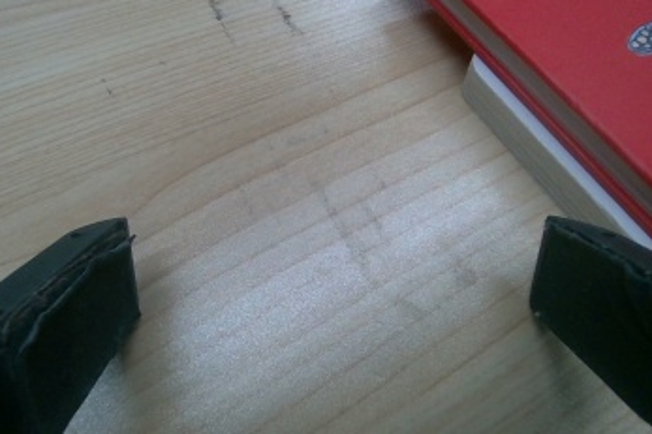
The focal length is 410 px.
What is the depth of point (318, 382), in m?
0.089
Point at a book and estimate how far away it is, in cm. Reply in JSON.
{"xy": [572, 188], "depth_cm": 10.1}
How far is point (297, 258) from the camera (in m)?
0.102
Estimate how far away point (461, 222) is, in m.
0.105
